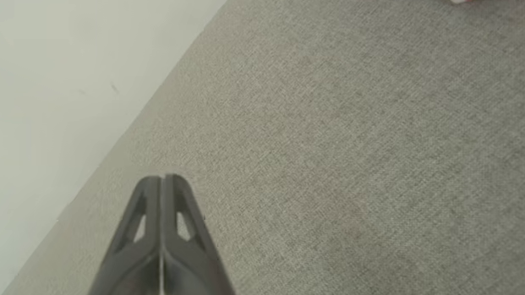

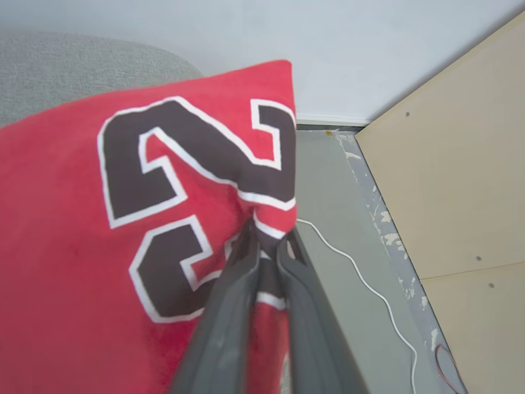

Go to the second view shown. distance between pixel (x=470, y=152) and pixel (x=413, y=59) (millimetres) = 314
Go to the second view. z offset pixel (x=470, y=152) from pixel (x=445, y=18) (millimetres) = 185
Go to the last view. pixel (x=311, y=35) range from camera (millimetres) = 509
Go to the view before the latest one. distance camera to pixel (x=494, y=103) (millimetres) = 187
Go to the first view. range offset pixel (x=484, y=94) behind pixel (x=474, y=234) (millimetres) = 27
